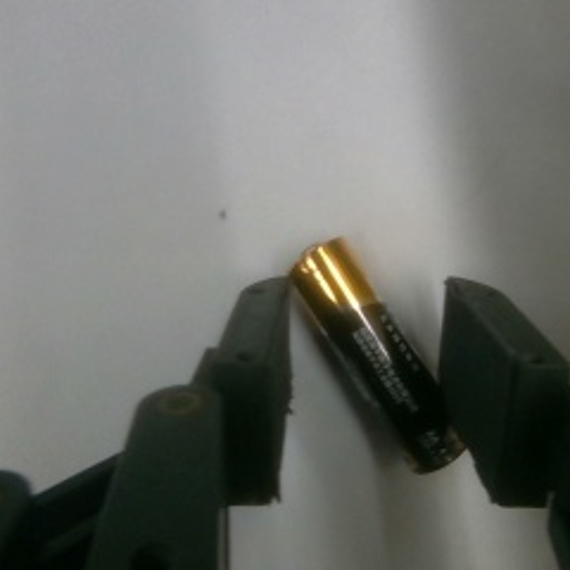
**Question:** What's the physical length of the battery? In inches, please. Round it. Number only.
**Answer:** 2

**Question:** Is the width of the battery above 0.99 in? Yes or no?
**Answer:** No.

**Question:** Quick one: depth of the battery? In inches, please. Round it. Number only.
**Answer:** 4

